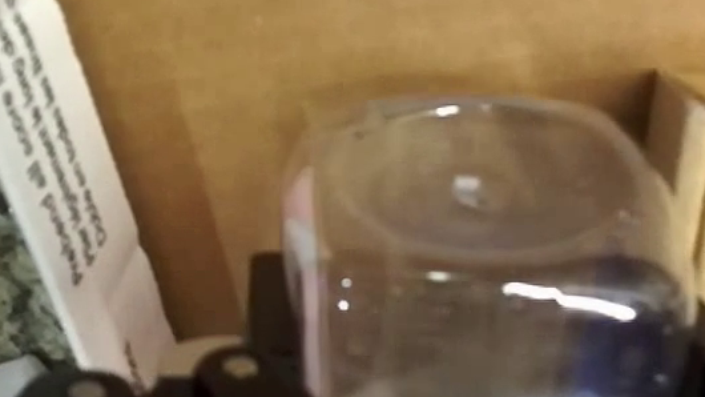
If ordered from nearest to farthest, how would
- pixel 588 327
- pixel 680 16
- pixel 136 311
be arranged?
1. pixel 588 327
2. pixel 680 16
3. pixel 136 311

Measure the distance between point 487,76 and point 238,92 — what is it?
0.04 meters

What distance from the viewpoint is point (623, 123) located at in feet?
0.60

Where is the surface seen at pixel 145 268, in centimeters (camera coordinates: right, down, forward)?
(-4.3, 1.4, 19.7)

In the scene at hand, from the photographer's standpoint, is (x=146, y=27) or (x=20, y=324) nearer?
(x=146, y=27)

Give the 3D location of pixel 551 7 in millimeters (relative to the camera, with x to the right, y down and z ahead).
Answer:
(34, -33, 172)

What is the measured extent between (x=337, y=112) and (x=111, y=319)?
61 millimetres

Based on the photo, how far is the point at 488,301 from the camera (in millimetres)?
138

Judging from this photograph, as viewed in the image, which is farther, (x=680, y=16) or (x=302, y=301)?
(x=680, y=16)

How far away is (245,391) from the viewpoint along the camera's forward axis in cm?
11.7

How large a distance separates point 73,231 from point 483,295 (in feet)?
0.26

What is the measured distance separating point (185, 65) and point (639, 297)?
0.293 ft

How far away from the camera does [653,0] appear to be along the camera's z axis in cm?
17.1

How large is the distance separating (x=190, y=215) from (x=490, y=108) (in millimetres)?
64

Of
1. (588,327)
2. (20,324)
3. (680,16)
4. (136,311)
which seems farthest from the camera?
(20,324)

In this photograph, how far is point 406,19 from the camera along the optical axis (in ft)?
0.57

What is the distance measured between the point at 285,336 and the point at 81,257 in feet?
0.19

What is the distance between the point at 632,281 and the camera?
5.49 inches

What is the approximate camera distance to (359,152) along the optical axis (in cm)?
16.0

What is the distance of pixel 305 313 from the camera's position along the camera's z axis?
0.463 feet

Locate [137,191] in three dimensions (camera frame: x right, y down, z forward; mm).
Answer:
(-43, -1, 192)

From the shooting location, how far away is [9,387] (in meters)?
0.22

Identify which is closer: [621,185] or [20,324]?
[621,185]
